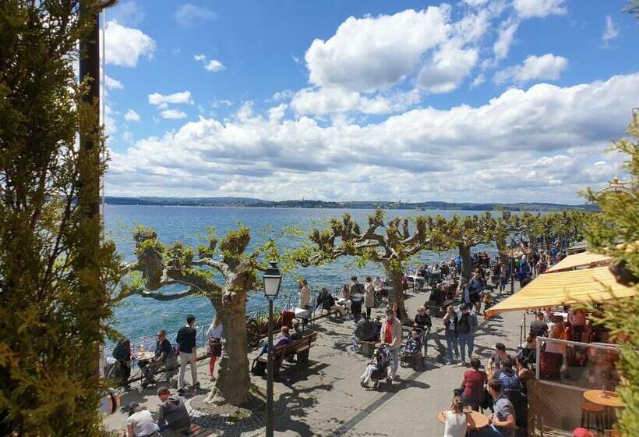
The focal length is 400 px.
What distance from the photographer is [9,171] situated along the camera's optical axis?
9.27ft

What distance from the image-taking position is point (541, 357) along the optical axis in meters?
8.17

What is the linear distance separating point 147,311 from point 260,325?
17061 millimetres

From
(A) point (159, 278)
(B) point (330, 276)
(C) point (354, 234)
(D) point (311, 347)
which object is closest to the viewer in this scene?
(A) point (159, 278)

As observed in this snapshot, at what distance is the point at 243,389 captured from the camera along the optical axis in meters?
9.88

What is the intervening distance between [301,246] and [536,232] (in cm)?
3292

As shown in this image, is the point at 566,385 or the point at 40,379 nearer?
the point at 40,379

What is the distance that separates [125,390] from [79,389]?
9328 millimetres

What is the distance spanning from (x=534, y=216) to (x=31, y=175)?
58.9 meters

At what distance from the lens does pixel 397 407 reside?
31.3 ft

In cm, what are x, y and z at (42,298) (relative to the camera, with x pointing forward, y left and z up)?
(290, 200, -58)

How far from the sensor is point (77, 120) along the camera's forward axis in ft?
10.4

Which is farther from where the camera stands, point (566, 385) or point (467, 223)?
point (467, 223)

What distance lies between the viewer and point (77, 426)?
287 centimetres

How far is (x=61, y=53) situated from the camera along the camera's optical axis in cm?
310

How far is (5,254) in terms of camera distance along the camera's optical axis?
268cm

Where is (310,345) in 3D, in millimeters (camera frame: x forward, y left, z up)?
(12820, 286, -4045)

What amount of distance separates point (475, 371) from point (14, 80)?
8.71 m

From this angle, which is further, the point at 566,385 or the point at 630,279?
the point at 566,385

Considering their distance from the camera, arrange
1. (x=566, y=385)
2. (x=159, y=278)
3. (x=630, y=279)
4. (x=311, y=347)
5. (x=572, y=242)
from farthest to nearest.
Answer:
(x=572, y=242)
(x=311, y=347)
(x=159, y=278)
(x=566, y=385)
(x=630, y=279)

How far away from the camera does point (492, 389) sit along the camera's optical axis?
713cm

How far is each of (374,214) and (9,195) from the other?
59.6 ft

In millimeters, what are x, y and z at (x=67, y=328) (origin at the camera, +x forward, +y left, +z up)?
(2947, 1851, -804)
